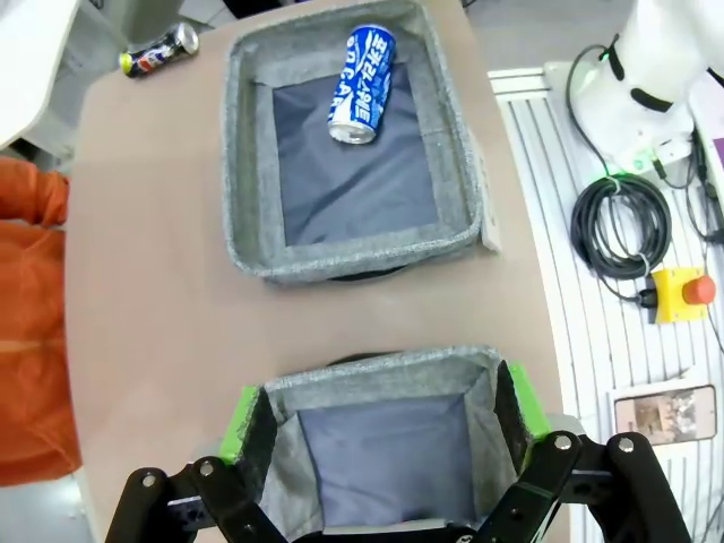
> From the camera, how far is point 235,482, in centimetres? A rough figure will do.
Estimated at 9 cm.
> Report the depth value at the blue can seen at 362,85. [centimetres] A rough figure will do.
Looks like 39 cm.
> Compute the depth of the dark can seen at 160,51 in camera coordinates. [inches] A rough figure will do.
Looks like 18 in.
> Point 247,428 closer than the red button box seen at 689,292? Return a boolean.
true
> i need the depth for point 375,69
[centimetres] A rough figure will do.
Estimated at 40 cm.
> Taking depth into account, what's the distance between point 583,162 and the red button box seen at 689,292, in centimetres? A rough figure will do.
Somewhere around 24 cm.
